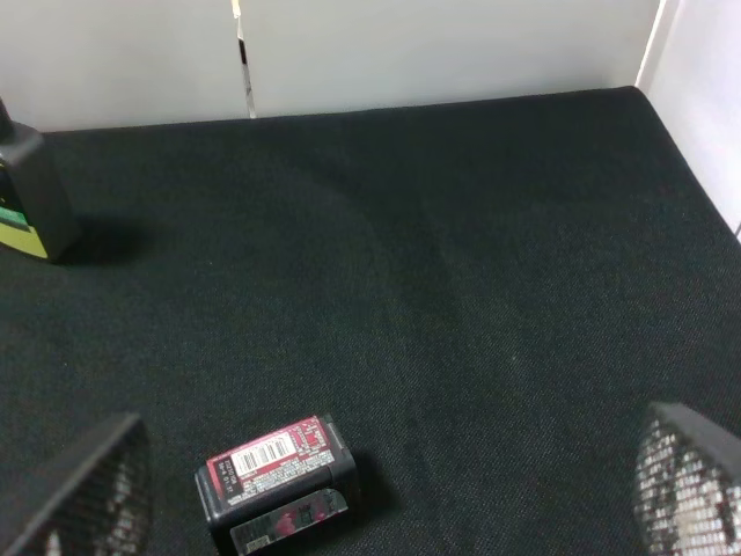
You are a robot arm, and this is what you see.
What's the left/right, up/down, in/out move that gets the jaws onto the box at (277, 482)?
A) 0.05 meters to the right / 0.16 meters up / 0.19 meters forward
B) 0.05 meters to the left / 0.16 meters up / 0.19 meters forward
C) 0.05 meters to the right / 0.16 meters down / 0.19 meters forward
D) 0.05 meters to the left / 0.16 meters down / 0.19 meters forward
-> D) 0.05 meters to the left / 0.16 meters down / 0.19 meters forward
